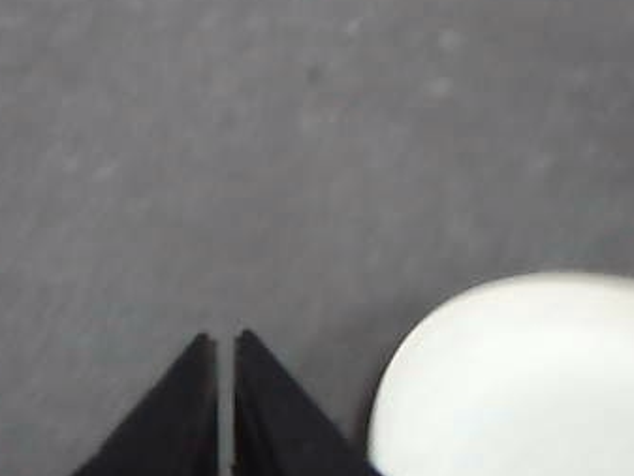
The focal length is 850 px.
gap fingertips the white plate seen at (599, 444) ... 8 inches.
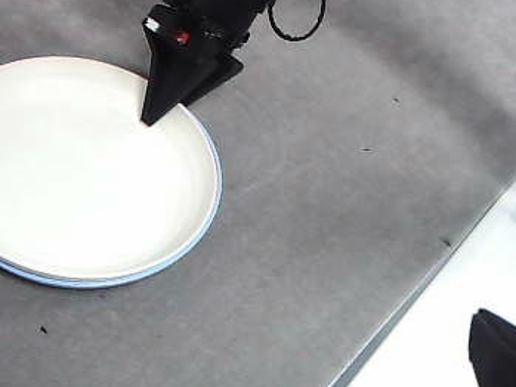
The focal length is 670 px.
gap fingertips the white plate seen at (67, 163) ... 16 inches.
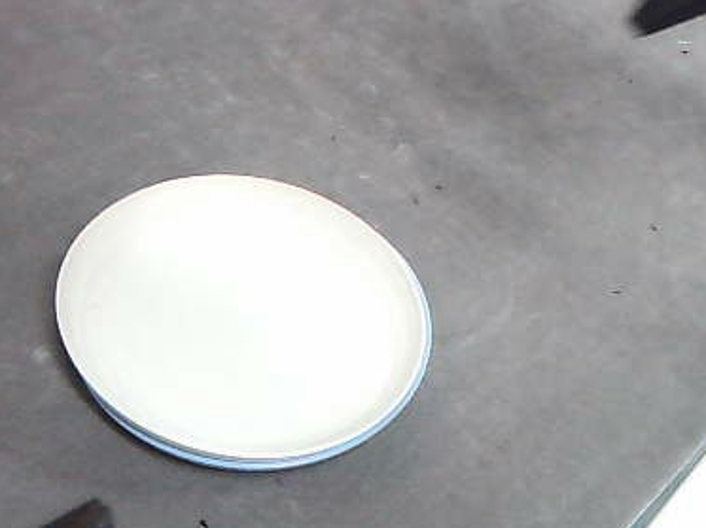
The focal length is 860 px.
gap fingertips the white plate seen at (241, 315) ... 16 inches.
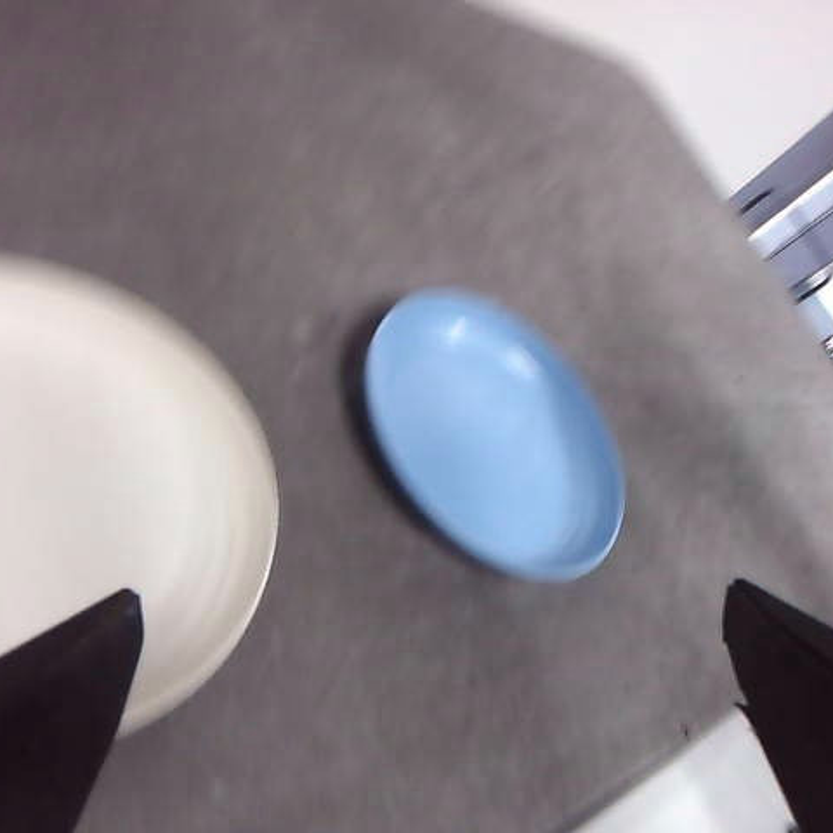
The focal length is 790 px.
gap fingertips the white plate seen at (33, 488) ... 10 inches.
